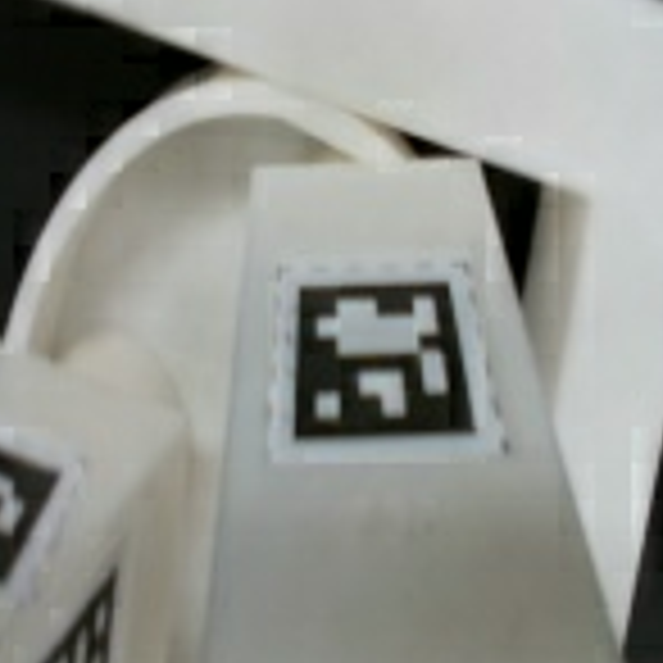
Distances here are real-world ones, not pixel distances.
> Say how far point column 597, row 551 is from point column 306, row 47. Roughly is fine.
74 millimetres.
> Say how far point column 565, row 38 is from point column 542, row 261. Roughly is fine.
30 millimetres.
> Say how far point column 206, row 34 is from point column 152, row 397. Roughly is fine.
51 millimetres.
> Along the viewing direction, how far away is point column 206, row 34? Roughly is fine.
120 millimetres.
